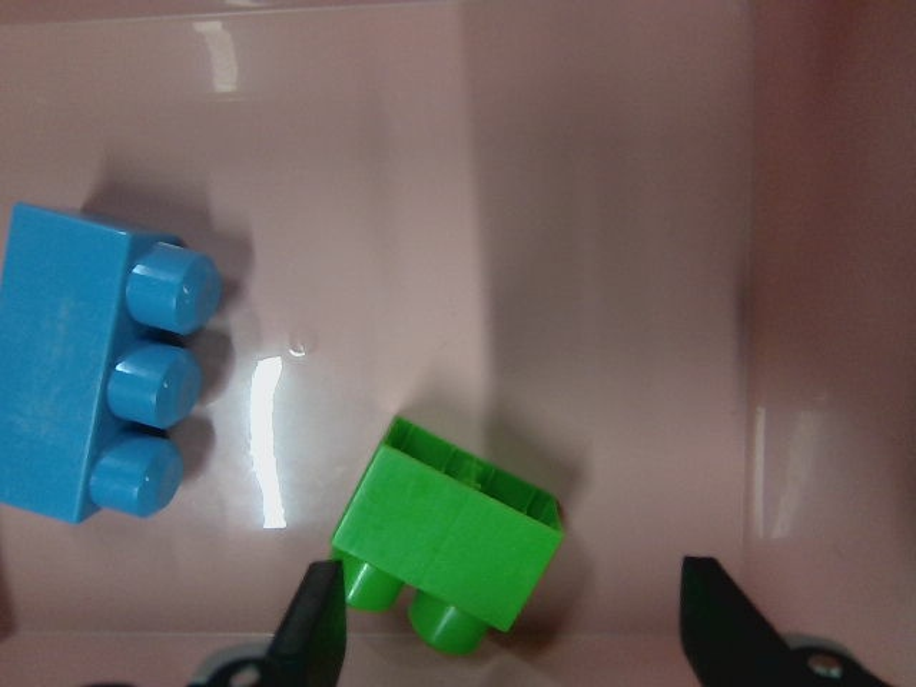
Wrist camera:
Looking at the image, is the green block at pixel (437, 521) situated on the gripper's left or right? left
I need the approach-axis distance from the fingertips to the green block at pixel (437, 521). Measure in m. 0.045
